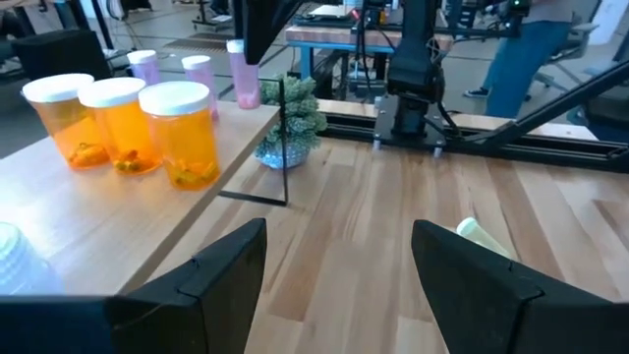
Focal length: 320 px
Q1. How far is the fingertip position from the pink bottle @ 243,70?
A1. roughly 0.234 meters

Q2. With 0.09 meters more along my pointing direction, would I still be short of the white cap @ 53,88? Return a boolean.
A2. true

Q3. Relative to the gripper, is the white cap @ 53,88 on the left? Return a boolean.
A3. true

